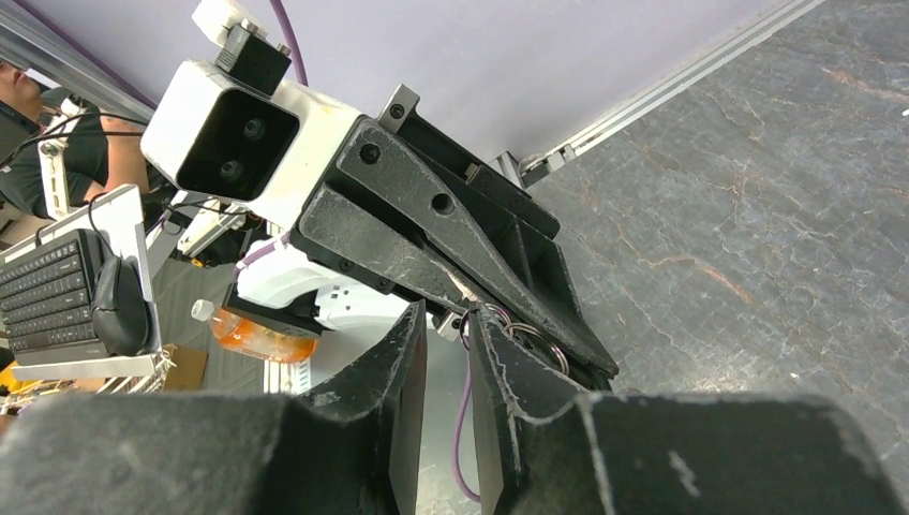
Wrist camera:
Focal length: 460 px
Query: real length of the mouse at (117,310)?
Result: ~96 mm
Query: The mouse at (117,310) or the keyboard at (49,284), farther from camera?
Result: the keyboard
